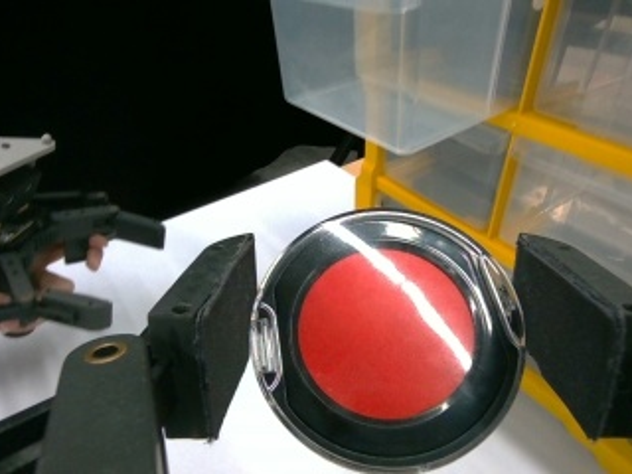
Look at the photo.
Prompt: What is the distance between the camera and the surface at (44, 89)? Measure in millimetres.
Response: About 1164 millimetres.

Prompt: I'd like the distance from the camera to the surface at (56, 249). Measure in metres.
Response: About 0.356 metres.

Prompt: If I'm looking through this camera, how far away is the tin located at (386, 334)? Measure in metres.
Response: About 0.081 metres.

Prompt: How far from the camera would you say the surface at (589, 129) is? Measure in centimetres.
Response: About 22.2 centimetres.

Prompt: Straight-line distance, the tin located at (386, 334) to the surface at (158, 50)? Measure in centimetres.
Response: About 137.8 centimetres.

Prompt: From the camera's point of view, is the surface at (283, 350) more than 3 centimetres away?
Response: Yep.

